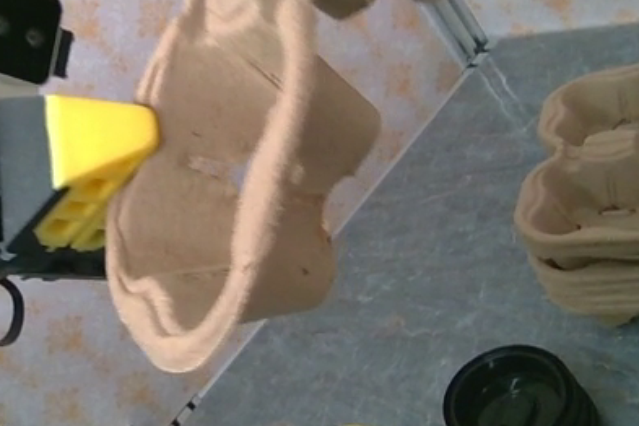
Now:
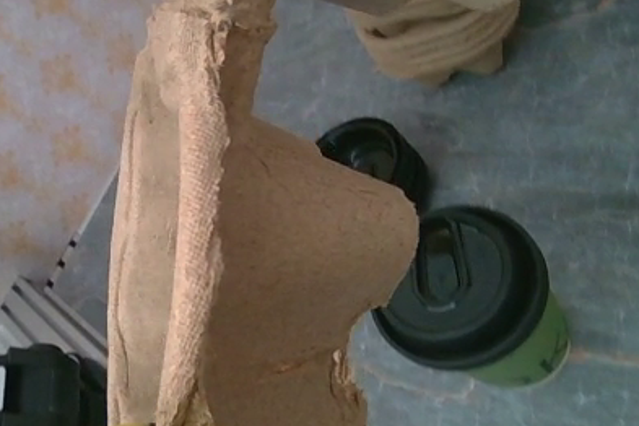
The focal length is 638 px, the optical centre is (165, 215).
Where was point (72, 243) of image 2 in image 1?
[190, 405]
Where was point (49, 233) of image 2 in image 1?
[169, 390]
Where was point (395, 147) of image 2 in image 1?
[564, 384]
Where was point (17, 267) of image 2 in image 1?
[131, 417]
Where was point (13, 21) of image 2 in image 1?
hidden
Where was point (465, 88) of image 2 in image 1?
out of view
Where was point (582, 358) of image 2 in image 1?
out of view
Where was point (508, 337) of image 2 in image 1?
out of view
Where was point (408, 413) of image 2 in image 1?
out of view
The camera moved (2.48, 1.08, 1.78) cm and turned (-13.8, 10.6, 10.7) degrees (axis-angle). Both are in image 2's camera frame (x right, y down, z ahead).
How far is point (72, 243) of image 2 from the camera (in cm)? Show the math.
Match in image 1: (190, 405)
Lens distortion: small
With the camera's turn undone = (190, 405) rotated by (13.8, -10.6, -10.7) degrees = (93, 250)
Shift in x = 93 - 72 = 21 px
Pixels from centre = 93 - 165 = -72 px
Depth = (focal length · move right - pixels from centre · move ahead) / shift = (638 · 2.48 - (-72) · 1.78) / 21 = (1582.24 - (-128.16)) / 21 = 1710.4 / 21 = 81.4 cm
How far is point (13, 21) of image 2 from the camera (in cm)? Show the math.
Match in image 1: hidden, so can't triangulate
Depth by eye ≈ 75.0 cm
